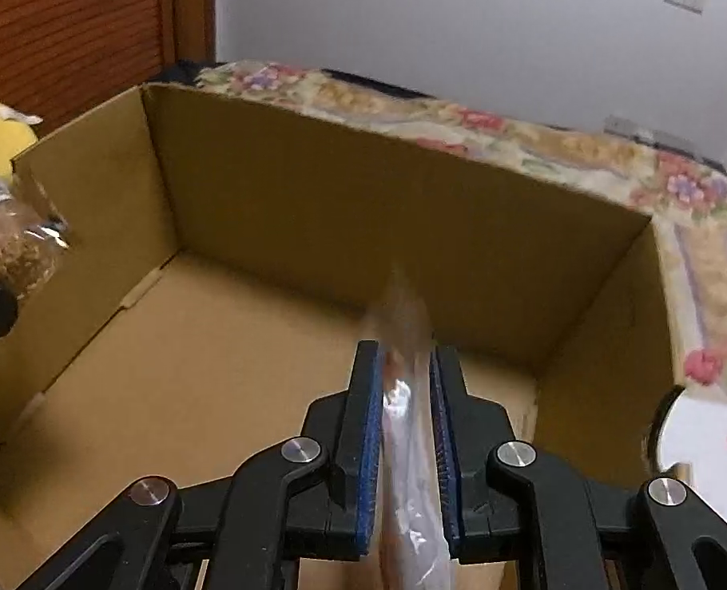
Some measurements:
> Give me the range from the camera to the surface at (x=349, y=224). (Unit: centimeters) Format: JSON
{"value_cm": 27}
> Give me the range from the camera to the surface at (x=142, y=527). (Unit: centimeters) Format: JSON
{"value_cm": 6}
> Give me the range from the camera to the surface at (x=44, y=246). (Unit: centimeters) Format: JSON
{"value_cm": 15}
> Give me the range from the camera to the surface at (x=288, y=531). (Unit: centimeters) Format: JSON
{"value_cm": 7}
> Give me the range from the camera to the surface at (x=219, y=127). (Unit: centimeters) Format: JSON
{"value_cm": 26}
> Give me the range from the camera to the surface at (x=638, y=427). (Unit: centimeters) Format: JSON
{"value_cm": 14}
